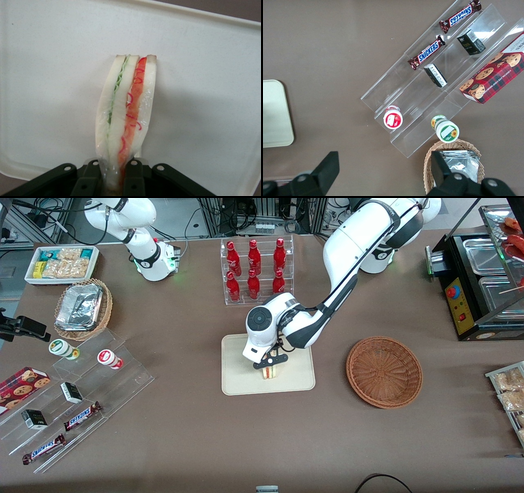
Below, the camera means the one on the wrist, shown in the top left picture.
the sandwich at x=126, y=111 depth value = 134 millimetres
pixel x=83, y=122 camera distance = 218 millimetres
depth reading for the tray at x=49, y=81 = 207 millimetres
